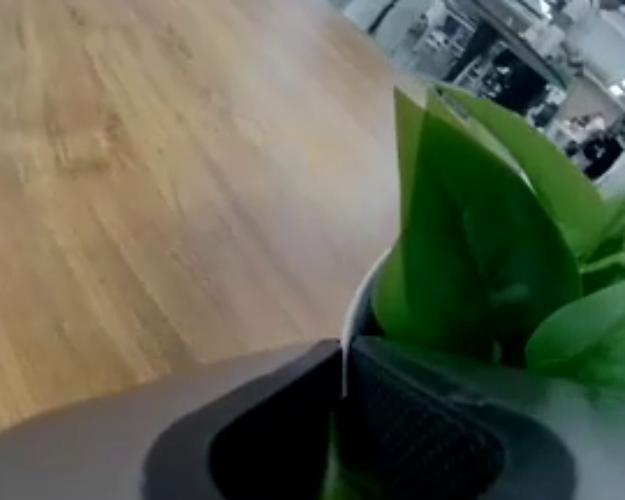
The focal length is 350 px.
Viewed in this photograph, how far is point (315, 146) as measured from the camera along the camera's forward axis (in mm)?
310

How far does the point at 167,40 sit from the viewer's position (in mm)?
286

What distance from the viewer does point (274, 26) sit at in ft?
1.502

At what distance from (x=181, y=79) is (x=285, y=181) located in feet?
0.418

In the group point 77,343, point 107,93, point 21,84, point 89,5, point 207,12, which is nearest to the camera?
point 77,343

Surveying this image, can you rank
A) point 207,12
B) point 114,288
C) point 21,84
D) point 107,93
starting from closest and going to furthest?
point 114,288, point 21,84, point 107,93, point 207,12

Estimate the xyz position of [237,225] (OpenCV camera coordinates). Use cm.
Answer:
(-4.5, -1.4, 20.9)

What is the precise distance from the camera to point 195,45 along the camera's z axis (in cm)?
30.7

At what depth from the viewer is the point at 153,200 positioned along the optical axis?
186mm

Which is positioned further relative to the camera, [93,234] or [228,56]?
[228,56]

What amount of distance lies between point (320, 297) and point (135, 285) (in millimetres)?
102

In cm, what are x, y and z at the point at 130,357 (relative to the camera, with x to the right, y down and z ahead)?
(-7.3, 4.6, 13.7)

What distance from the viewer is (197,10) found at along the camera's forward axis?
35.9cm

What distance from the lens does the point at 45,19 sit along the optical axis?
20.9 cm

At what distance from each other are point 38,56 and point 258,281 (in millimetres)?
219

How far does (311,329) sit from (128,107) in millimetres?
187

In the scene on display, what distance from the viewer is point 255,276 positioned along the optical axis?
0.196 m

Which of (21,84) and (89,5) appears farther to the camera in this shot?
(89,5)

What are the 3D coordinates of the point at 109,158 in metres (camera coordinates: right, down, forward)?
(-0.118, -0.048, 0.184)

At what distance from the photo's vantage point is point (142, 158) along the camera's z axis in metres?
0.197

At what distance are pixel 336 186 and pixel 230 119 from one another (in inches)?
4.12

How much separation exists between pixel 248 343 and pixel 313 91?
1.041 ft

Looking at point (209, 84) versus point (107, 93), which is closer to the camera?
point (107, 93)
